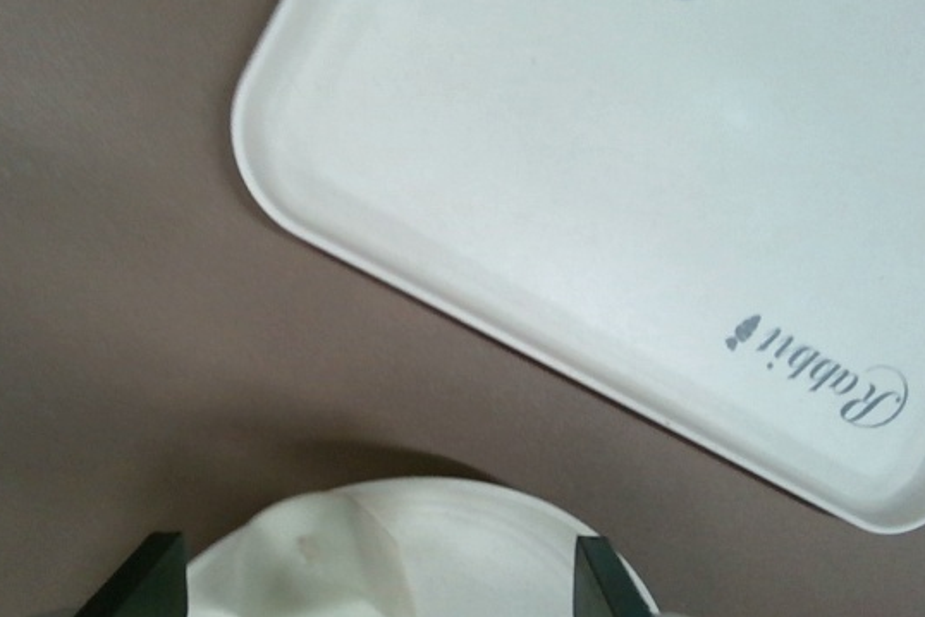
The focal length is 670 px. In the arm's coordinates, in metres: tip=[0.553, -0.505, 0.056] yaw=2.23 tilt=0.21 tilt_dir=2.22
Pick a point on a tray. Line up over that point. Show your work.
Tray: pixel (650, 140)
Where the gripper would land: (362, 524)
Gap right in the picture ~ 0.103 m
Gap up in the picture ~ 0.116 m
Picture right, in the arm's axes = (cos(yaw), sin(yaw)) = (cos(2.23), sin(2.23)) = (-0.612, 0.790)
Picture up, in the arm's axes = (-sin(yaw), cos(yaw)) = (-0.790, -0.612)
Move = gap right * picture right + gap up * picture up = 0.103 * (-0.612, 0.790) + 0.116 * (-0.790, -0.612) = (-0.155, 0.010) m
Target = tip + move = (0.553, -0.505) + (-0.155, 0.010) = (0.398, -0.495) m
Length of the move = sqrt((-0.155)**2 + 0.010**2) = 0.155 m
Already lined up (within 0.02 m)? 0.155 >= 0.02, so no
